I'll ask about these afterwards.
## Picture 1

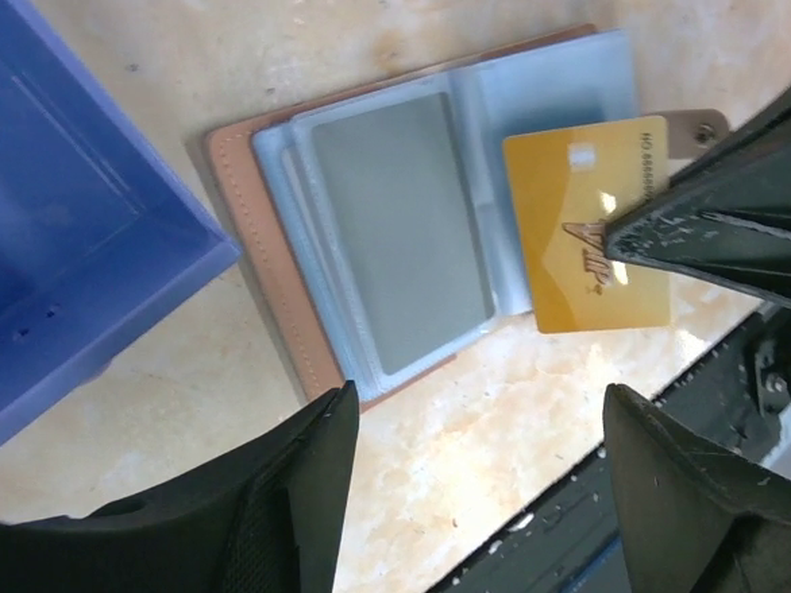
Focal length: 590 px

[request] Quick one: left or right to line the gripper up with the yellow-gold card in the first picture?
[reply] Right.
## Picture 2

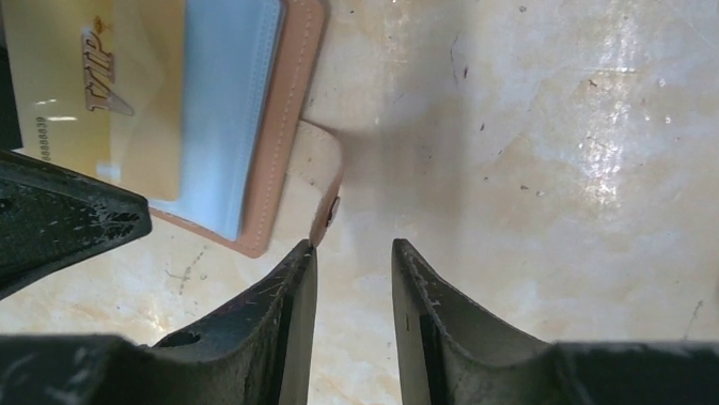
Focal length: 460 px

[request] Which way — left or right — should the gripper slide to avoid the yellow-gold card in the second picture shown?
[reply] Right.
